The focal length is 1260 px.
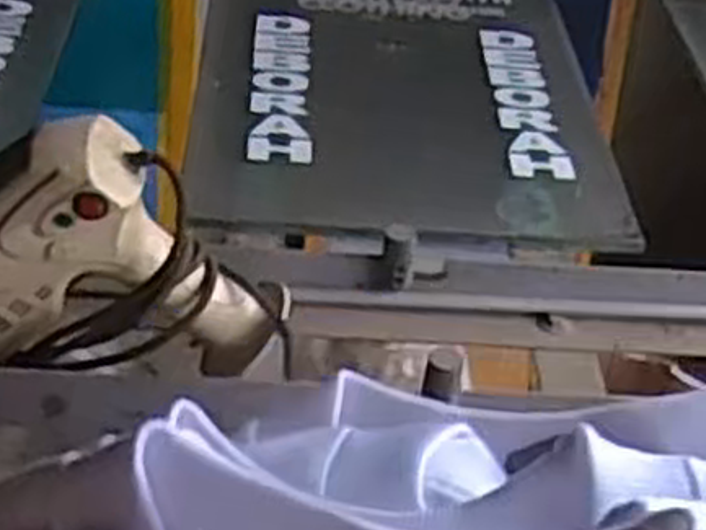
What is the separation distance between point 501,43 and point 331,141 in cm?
32.4

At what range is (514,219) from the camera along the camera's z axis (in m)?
1.160

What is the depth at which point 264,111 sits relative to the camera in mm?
1295

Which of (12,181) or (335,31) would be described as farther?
(335,31)

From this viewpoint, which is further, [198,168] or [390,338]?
[198,168]

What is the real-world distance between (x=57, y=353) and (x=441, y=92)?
1.947 feet

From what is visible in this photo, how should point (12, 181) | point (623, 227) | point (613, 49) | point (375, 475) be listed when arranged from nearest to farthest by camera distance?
1. point (375, 475)
2. point (12, 181)
3. point (623, 227)
4. point (613, 49)

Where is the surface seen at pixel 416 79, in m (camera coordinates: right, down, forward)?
(0.070, -0.205, 1.387)

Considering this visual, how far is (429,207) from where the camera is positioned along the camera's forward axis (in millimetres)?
1177

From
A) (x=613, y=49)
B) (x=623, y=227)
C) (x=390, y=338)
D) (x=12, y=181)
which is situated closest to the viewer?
(x=12, y=181)

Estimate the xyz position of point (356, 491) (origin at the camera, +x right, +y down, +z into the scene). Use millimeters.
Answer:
(1, 64, 360)

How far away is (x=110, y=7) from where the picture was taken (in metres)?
2.357

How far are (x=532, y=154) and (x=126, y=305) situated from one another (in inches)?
19.98

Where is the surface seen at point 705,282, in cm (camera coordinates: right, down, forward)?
(29.7, 1.5, 106.3)

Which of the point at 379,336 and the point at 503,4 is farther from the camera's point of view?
the point at 503,4

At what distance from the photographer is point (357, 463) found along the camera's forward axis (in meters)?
0.372

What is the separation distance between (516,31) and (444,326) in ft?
2.008

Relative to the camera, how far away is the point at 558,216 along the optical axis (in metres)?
1.165

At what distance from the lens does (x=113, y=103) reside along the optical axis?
2.375 metres

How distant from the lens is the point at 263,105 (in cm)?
130.3

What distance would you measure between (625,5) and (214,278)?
63.16 inches

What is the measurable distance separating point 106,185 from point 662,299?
480mm

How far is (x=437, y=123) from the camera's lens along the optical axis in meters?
1.307
